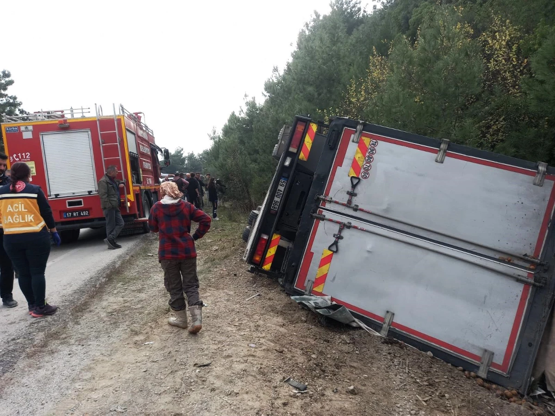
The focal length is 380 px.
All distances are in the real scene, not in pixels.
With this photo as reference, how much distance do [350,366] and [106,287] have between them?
4041 mm

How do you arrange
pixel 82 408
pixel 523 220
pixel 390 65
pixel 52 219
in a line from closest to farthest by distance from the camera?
pixel 82 408, pixel 523 220, pixel 52 219, pixel 390 65

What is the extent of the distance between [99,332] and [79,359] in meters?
0.59

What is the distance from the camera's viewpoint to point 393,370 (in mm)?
3320

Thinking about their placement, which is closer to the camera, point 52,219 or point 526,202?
point 526,202

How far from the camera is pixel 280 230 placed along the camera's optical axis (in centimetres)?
497

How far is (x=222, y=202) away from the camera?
18.5 metres

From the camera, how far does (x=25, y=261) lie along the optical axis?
4.51 metres

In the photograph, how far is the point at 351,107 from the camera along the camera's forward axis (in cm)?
1079

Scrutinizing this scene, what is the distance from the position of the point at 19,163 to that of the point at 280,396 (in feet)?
12.7

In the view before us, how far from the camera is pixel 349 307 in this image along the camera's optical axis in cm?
388

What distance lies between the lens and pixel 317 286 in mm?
4031

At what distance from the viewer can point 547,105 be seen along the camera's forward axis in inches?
181

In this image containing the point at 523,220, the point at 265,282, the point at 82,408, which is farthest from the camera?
the point at 265,282

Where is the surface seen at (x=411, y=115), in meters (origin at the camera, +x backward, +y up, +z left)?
(-6.46, 1.56, -2.26)

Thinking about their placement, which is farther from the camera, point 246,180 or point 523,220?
point 246,180

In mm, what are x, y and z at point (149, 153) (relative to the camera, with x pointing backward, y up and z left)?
(-12391, 1760, 4156)

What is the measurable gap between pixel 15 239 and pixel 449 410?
4.65 metres

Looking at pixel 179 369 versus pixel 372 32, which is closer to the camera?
pixel 179 369

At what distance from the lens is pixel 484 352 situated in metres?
3.38

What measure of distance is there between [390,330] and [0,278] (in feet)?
16.1

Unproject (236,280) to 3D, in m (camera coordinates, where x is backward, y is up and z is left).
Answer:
(-5.79, -1.10, 0.62)

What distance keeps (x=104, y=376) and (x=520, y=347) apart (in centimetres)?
353
